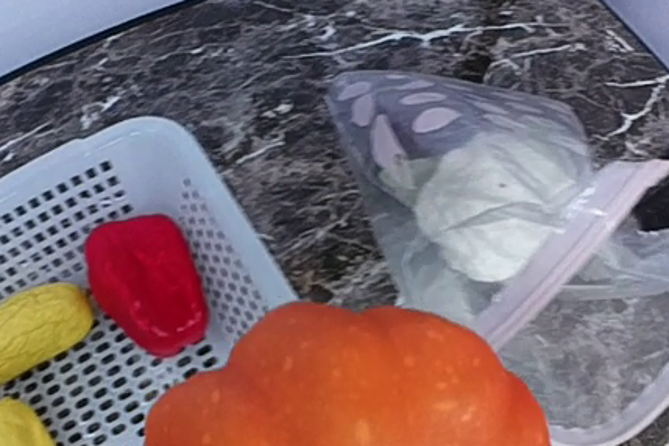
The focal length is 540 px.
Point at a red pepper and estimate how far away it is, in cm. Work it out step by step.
Location: (145, 284)
Edges: (123, 222), (171, 354)
Size in pixels = √((171 - 123)² + (354 - 222)²) = 140 px
Actual size ≈ 8.7 cm
Distance from the camera = focal length × actual size / size in pixels = 540 × 8.7 / 140 = 33.6 cm
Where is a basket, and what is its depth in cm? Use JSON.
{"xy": [14, 237], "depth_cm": 30.3}
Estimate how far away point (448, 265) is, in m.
0.391
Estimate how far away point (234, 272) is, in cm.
29.9
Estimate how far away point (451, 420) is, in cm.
6.9
